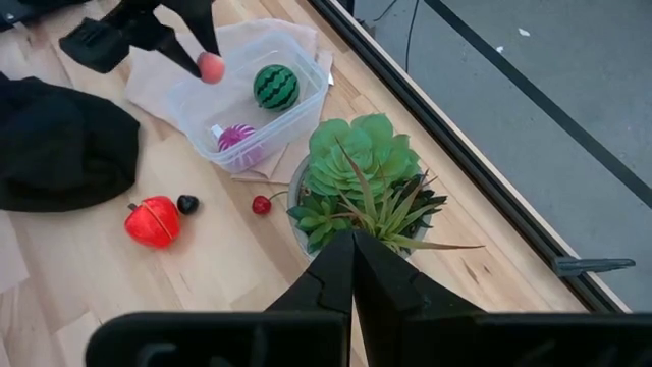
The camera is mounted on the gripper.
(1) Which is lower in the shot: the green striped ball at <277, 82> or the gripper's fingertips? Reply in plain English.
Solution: In the shot, the gripper's fingertips appear lower than the green striped ball at <277, 82>.
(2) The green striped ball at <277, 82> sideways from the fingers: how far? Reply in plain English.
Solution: The off-center distance of the green striped ball at <277, 82> from the gripper centerline is 2.8 inches left.
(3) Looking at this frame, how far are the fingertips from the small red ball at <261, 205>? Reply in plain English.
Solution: The distance separating the small red ball at <261, 205> from the fingertips is 12.2 inches.
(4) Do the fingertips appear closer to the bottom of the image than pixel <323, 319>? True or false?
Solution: False.
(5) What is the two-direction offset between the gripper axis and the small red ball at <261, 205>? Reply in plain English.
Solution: In gripper coordinates, pointing the fingers straight at the small red ball at <261, 205> calls for a shift of 3.5 inches left and 4.3 inches down.
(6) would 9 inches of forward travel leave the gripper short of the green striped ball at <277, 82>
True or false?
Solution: true
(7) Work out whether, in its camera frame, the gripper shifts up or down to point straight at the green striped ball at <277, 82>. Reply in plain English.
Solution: Seen from the hand camera, aiming at the green striped ball at <277, 82> calls for a shift up.
